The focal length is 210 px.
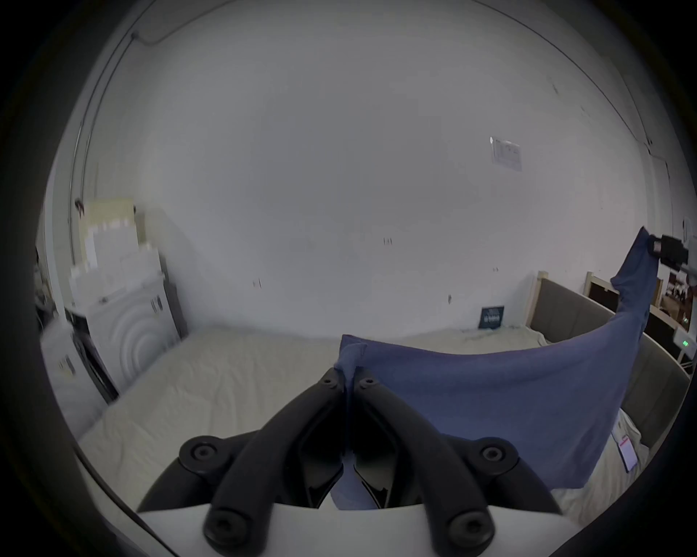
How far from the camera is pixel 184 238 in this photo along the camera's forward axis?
0.925 m

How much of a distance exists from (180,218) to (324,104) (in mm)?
986

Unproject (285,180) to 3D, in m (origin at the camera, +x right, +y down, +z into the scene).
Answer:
(-0.290, -0.450, 0.837)

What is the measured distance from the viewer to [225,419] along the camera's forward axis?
476 millimetres

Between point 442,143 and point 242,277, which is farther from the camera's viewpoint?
point 242,277

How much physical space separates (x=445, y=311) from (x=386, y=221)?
55.5cm

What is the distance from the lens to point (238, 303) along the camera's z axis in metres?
1.016

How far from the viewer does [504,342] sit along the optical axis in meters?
0.819

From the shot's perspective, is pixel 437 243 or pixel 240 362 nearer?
pixel 240 362

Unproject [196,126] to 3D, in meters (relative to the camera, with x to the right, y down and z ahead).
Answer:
(-0.863, -0.862, 0.728)

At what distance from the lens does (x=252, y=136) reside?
769 millimetres

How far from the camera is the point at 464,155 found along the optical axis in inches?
30.31

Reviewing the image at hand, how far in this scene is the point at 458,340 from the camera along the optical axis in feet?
2.961

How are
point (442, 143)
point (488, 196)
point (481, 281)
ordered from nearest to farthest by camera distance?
1. point (442, 143)
2. point (488, 196)
3. point (481, 281)

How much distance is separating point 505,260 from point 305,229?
1051 millimetres

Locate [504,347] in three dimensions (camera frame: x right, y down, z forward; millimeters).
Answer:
(751, 333, 776)

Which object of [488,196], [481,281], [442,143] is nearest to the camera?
[442,143]

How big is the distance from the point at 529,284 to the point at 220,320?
1.878m

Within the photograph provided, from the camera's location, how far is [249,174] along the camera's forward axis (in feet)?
2.714

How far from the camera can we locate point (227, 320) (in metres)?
1.049

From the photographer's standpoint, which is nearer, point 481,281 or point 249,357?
point 249,357

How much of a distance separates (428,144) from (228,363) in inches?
52.03
